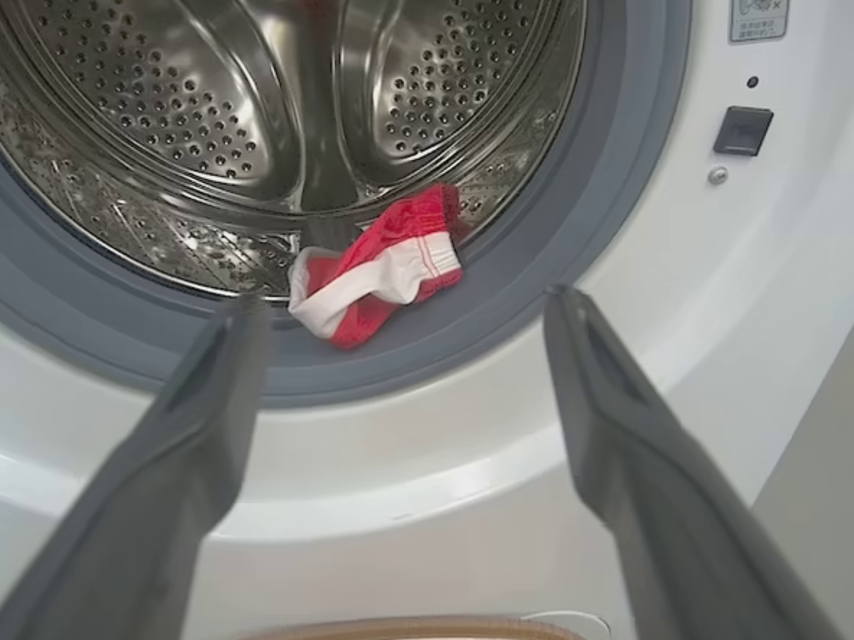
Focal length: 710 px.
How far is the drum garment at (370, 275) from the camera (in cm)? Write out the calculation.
Real size ≈ 9.8 cm
Opposite edges: (293, 315), (452, 235)
Size in the image = √((452 − 293)² + (315 − 235)²) = 178 px
Distance = focal length × real size ÷ size in the image = 710 × 9.8 ÷ 178 = 39.1 cm
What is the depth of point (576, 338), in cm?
9.2
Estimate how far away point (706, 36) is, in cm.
30.5
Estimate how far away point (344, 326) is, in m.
0.38
